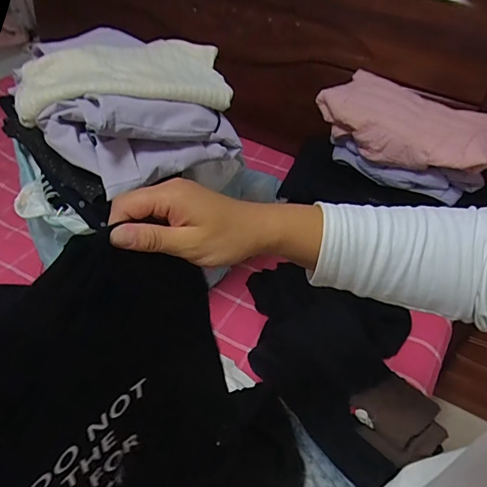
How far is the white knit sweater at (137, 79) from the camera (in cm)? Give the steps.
Endpoints: (15, 104), (231, 87)
Real size ~ 33.3 cm
Size in pixels = sqrt((231 - 15)**2 + (104 - 87)**2) = 217 px
Focal length ~ 430 px
Depth = focal length * real size / size in pixels = 430 * 33.3 / 217 = 66.0 cm
